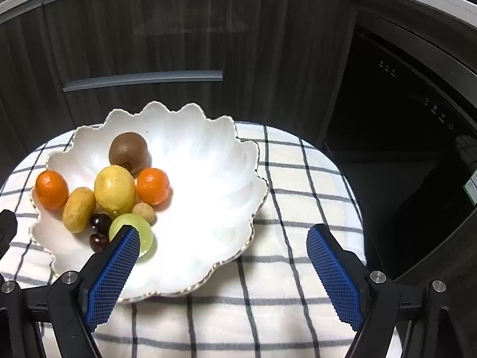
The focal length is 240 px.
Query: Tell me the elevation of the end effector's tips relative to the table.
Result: The tips are 5.6 inches up.
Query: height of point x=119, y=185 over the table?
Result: Its height is 2.1 inches.
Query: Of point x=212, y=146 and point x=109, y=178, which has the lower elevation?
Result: Point x=212, y=146 is lower.
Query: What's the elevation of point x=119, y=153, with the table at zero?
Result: It's 2.0 inches up.
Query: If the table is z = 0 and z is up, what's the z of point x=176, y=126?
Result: It's 1.7 inches up.
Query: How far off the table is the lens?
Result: The camera is at 10.1 inches.
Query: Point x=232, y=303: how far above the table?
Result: It's 0.0 inches up.
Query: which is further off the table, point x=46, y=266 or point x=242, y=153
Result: It's point x=242, y=153.
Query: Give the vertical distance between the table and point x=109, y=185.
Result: Its height is 2.2 inches.
